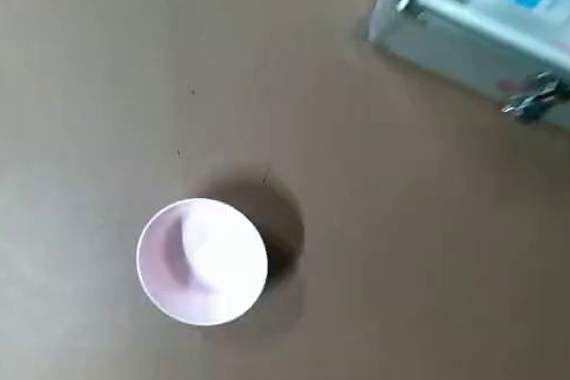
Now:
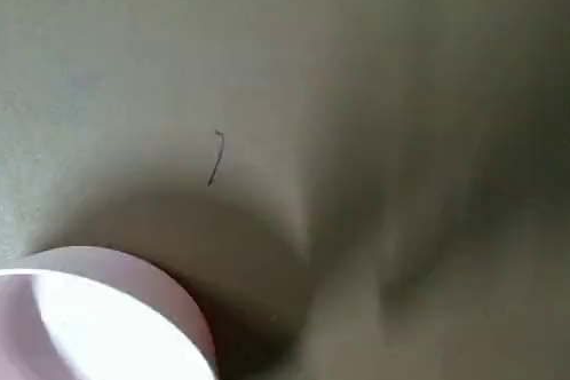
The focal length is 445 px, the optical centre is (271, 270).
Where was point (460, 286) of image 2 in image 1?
[366, 232]
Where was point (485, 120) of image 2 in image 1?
[370, 162]
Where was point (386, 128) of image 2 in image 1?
[332, 164]
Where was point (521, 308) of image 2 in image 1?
[394, 244]
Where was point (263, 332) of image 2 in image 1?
[281, 252]
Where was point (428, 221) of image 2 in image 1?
[351, 202]
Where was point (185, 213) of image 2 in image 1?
[252, 194]
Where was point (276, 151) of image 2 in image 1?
[290, 170]
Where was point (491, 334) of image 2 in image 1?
[382, 257]
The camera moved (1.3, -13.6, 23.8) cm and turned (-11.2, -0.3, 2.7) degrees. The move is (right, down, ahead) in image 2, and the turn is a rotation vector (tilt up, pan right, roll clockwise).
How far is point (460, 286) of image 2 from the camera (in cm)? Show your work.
Match in image 1: (366, 232)
Lens distortion: small
Corrected for the turn = (366, 232) rotated by (11.2, 0.3, -2.7) degrees = (368, 137)
Parallax in y = 137 - 286 = -149 px
Pixels from centre = 137 - 270 = -133 px
Depth = (focal length · move down - pixels from centre · move ahead) / parallax = (445 · (-13.6) - (-133) · 23.8) / (-149) = (-6052 - (-3165.4)) / (-149) = -2886.6 / (-149) = 19.4 cm
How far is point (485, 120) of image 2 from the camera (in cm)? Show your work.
Match in image 1: (370, 162)
Lens distortion: small
Corrected for the turn = (370, 162) rotated by (11.2, 0.3, -2.7) degrees = (372, 59)
Parallax in x = 372 - 485 = -113 px
Pixels from centre = 372 - 271 = 101 px
Depth = (focal length · move right - pixels from centre · move ahead) / parallax = (445 · 1.3 - 101 · 23.8) / (-113) = (578.5 - 2403.8) / (-113) = -1825.3 / (-113) = 16.2 cm
